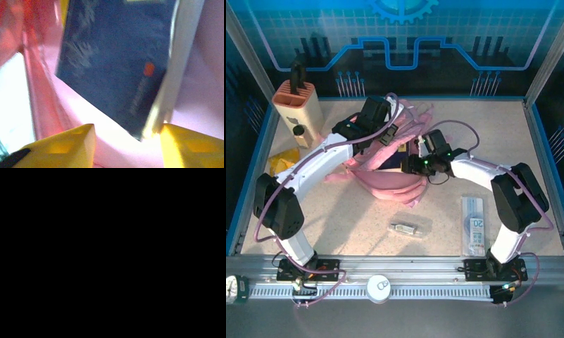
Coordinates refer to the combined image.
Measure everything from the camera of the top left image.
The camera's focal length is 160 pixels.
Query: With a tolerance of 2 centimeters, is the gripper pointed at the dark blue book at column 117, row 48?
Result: no
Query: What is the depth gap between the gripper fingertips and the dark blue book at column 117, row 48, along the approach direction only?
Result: 3.7 centimeters
